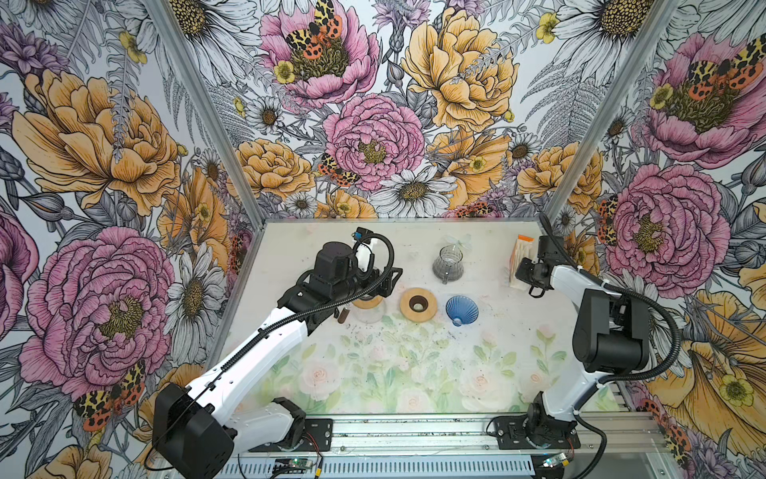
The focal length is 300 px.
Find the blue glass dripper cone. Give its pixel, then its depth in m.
(460, 310), 0.938 m
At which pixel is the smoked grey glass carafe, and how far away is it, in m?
(448, 268), 0.992 m
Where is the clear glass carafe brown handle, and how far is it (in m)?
(374, 315), 0.972 m
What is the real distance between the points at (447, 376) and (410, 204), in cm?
66.0
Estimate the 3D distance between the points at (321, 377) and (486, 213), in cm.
88.8
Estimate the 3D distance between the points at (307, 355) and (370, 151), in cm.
68.7
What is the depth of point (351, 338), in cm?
91.7
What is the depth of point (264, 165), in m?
1.079
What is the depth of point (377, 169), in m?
1.095
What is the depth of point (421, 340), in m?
0.916
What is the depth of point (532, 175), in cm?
112.6
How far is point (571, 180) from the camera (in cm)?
110.7
